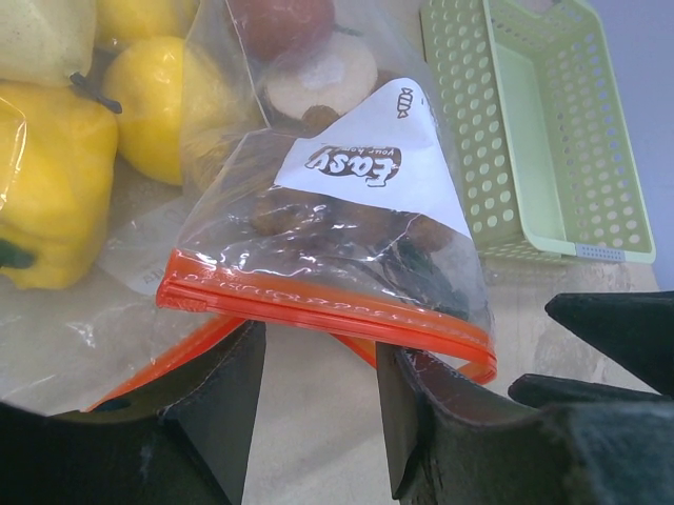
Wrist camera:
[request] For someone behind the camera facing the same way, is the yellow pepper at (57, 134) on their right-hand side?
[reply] no
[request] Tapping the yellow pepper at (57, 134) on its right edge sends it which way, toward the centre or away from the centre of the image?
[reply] away from the centre
